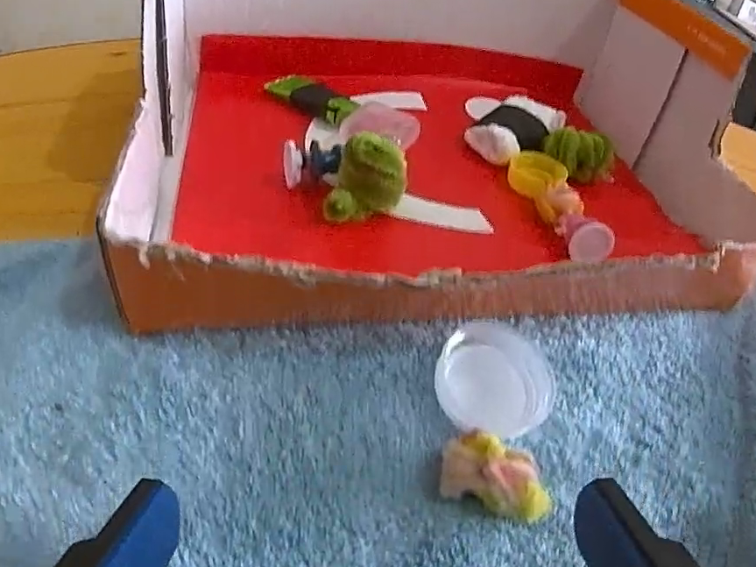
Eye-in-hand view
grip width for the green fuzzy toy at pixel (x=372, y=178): 3 cm
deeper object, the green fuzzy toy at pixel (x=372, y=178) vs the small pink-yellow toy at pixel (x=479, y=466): the green fuzzy toy
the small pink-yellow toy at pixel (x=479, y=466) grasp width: 2 cm
